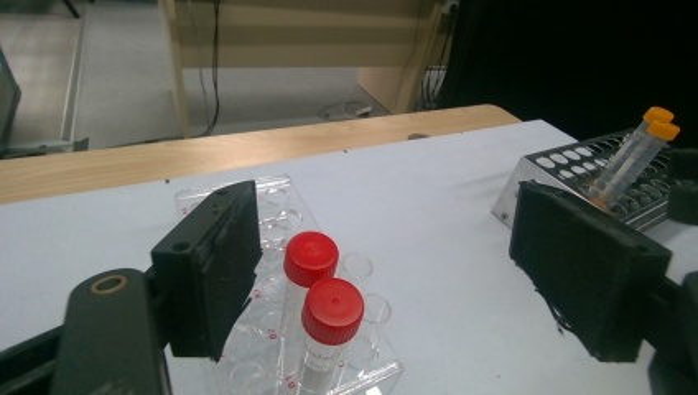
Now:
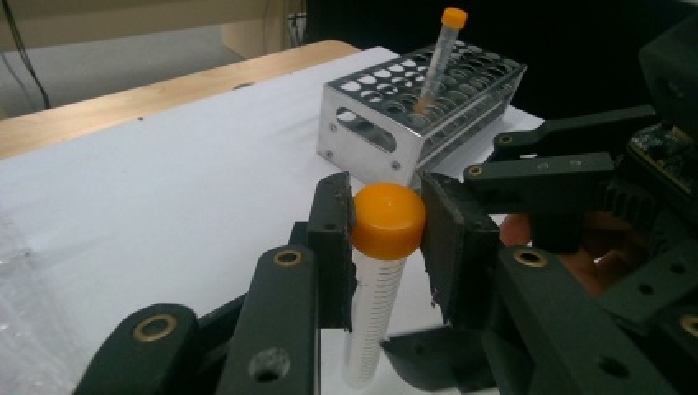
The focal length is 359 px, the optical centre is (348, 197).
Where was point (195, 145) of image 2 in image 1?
[388, 183]
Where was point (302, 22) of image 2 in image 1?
[437, 74]
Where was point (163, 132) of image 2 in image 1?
[363, 166]
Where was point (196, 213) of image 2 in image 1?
[395, 242]
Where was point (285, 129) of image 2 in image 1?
[461, 184]
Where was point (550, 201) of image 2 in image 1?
out of view
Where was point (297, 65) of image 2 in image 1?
[461, 124]
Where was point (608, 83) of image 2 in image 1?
out of view
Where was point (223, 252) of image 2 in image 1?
[419, 282]
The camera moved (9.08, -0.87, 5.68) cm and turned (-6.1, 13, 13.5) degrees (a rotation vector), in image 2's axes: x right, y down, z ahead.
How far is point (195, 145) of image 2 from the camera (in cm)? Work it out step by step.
In image 1: (388, 183)
Lens distortion: small
Corrected for the turn = (388, 183) rotated by (6.1, -13, -13.5) degrees = (298, 145)
Shift in x = 298 - 195 = 103 px
Pixels from centre = 298 - 348 = -50 px
Depth = (focal length × move right - pixels from centre × move ahead) / shift = (359 × 9.08 - (-50) × 5.68) / 103 = (3259.72 - (-284)) / 103 = 3543.72 / 103 = 34.4 cm
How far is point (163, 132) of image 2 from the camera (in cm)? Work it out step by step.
In image 1: (363, 166)
Lens distortion: small
Corrected for the turn = (363, 166) rotated by (6.1, -13, -13.5) degrees = (268, 133)
Shift in x = 268 - 163 = 105 px
Pixels from centre = 268 - 348 = -80 px
Depth = (focal length × move right - pixels from centre × move ahead) / shift = (359 × 9.08 - (-80) × 5.68) / 105 = (3259.72 - (-454.4)) / 105 = 3714.12 / 105 = 35.4 cm
